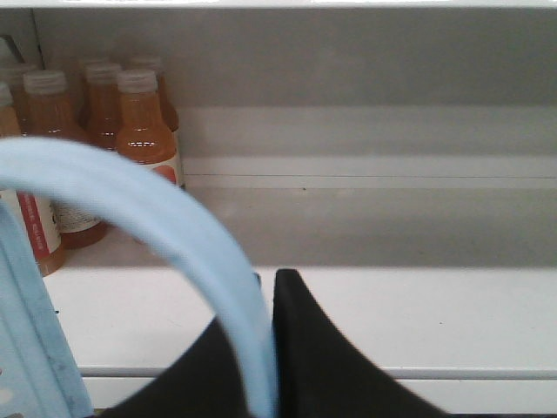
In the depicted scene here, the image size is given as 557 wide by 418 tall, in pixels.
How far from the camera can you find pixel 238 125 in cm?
64.7

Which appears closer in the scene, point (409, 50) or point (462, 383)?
point (462, 383)

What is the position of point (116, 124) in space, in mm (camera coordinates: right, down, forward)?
(-171, -72, 484)

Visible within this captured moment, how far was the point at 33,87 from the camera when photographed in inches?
16.60

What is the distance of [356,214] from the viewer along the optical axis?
581mm

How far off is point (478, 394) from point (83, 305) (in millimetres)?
356

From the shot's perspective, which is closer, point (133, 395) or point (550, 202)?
point (133, 395)

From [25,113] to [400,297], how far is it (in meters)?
0.417

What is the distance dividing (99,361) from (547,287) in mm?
443

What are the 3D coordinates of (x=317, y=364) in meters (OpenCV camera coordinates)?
(0.008, 0.029, 0.072)

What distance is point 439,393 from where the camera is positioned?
357 millimetres

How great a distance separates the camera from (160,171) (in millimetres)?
478

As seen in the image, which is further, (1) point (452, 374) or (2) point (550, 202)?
(2) point (550, 202)

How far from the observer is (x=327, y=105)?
2.044 ft

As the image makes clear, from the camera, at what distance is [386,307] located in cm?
41.7

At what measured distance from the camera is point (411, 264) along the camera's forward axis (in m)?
0.483

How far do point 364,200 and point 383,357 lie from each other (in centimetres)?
28.5

